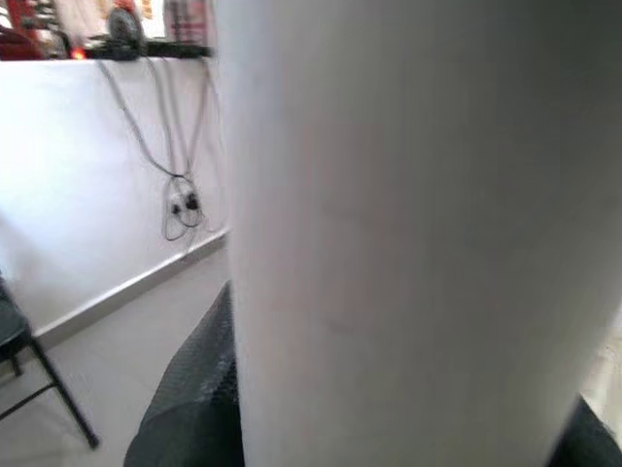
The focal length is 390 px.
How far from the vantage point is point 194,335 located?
2.78 inches

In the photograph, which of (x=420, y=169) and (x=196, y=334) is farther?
(x=196, y=334)

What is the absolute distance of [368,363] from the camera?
54mm

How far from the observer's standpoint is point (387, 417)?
5.7cm

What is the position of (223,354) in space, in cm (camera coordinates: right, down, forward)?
(-1.5, 2.1, 6.5)

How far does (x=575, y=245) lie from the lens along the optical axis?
1.88 inches

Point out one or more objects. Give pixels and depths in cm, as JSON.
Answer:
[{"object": "leg", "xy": [418, 233], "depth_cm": 4.6}]

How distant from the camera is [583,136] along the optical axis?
0.043 meters

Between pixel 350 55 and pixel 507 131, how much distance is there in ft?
0.062

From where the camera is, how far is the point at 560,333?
52mm

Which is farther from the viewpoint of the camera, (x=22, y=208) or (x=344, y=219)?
(x=22, y=208)

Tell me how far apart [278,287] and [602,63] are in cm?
4.5

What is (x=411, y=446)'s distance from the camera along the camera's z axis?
58 mm

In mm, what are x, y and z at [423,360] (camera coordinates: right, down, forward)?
(15, 17, 53)

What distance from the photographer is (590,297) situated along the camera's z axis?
52 millimetres

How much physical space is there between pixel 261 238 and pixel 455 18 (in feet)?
0.111

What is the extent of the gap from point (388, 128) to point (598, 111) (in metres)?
0.023
